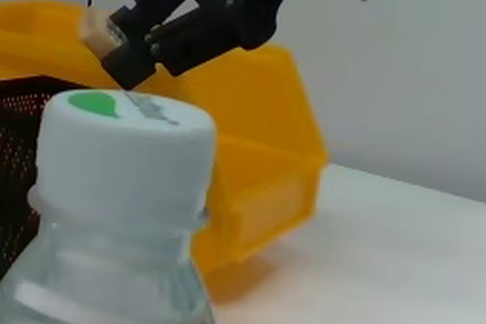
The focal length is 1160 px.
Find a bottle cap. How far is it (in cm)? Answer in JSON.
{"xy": [122, 157], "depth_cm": 19.7}
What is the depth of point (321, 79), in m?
0.94
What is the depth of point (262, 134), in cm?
69.0
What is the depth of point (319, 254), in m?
0.69
